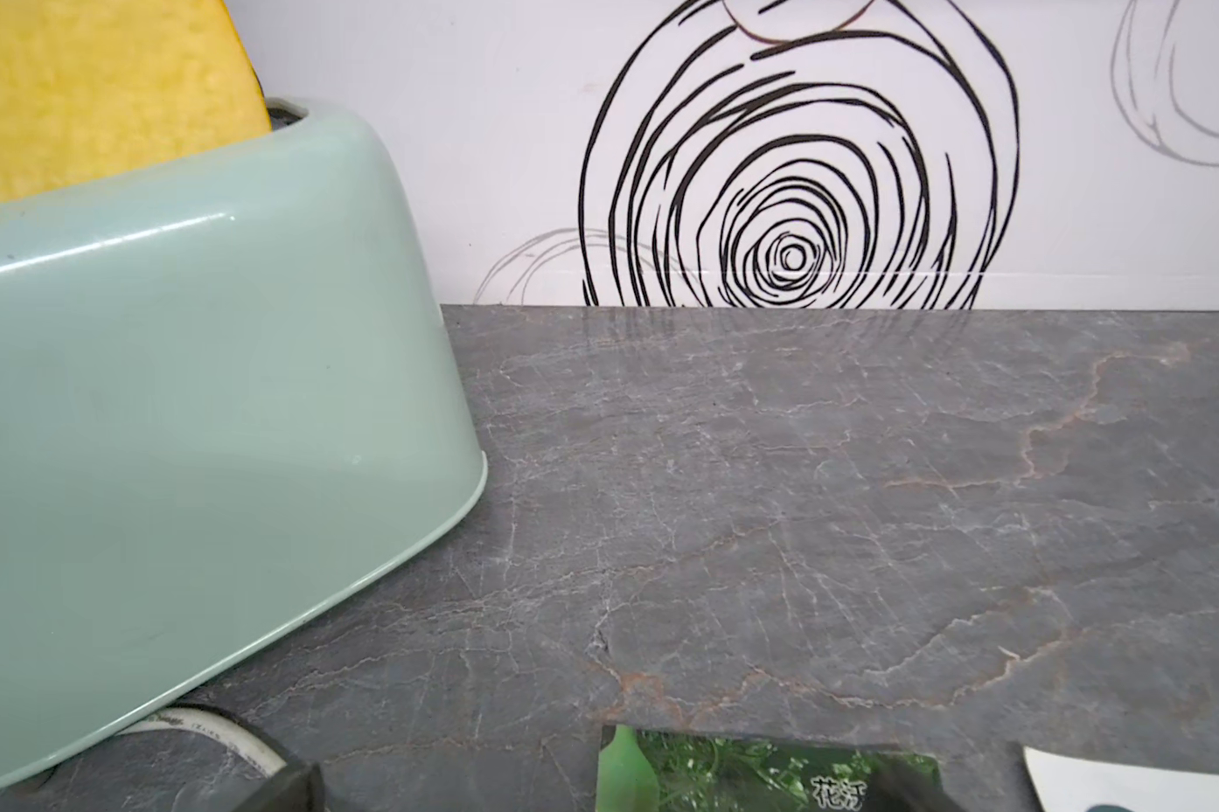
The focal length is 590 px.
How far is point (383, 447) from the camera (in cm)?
22.5
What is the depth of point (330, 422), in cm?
20.7
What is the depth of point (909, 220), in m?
0.44
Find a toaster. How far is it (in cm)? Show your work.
Position in the image: (76, 466)
Opposite edges: (16, 202), (158, 707)
Size in the image = √((158 - 16)² + (707 - 202)²) = 525 px
Actual size ≈ 15.5 cm
Distance = focal length · actual size / size in the image = 590 · 15.5 / 525 = 17.4 cm
